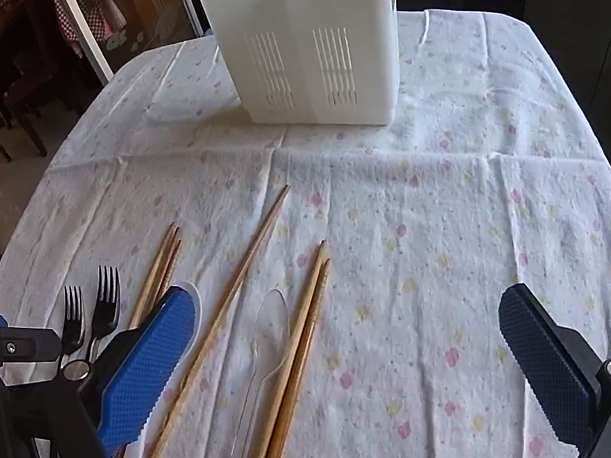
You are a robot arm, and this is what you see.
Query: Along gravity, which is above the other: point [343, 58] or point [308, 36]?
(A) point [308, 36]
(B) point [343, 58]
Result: (A)
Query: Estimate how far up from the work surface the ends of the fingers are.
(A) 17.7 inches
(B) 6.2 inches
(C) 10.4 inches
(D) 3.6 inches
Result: (D)
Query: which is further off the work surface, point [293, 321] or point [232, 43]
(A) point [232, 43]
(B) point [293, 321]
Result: (A)
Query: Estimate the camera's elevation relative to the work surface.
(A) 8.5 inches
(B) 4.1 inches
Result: (A)
